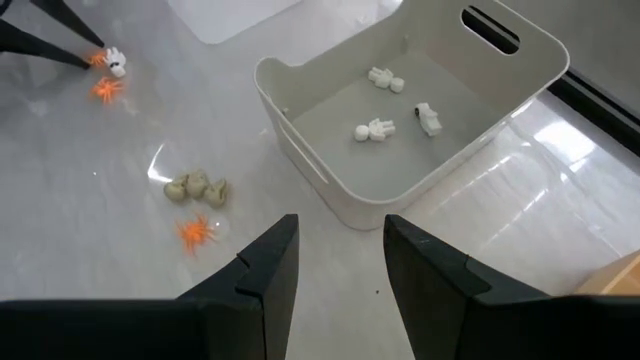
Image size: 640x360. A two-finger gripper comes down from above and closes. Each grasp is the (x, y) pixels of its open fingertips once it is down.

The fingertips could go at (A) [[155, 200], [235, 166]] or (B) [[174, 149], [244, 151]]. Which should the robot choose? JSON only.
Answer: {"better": "A", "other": "misses"}

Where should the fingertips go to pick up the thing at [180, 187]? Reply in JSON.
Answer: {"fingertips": [[163, 204], [227, 167]]}

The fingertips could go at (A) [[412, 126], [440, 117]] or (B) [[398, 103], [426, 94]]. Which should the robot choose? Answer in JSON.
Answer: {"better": "A", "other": "misses"}

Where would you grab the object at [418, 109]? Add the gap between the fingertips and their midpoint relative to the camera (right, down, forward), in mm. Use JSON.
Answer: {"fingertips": [[408, 125], [445, 118]], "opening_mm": 34, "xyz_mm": [96, -49, 287]}

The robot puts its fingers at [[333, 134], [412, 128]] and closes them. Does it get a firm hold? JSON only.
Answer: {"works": true}

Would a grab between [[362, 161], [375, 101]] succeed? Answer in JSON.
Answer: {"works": false, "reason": "blocked"}

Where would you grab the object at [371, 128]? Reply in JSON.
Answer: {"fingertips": [[349, 128], [399, 135]]}

